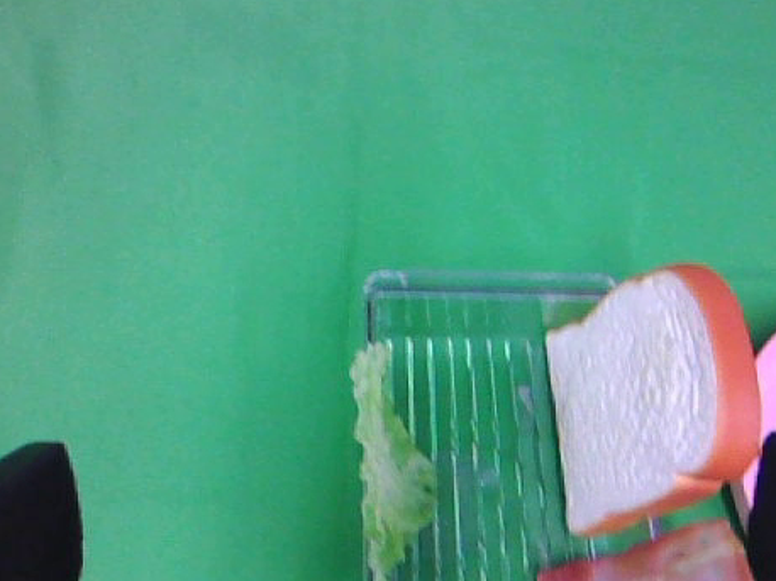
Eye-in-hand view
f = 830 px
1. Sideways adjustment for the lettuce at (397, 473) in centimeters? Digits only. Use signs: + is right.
-0.5
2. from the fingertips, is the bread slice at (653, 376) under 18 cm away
No.
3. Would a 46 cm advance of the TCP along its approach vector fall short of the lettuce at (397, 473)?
No.
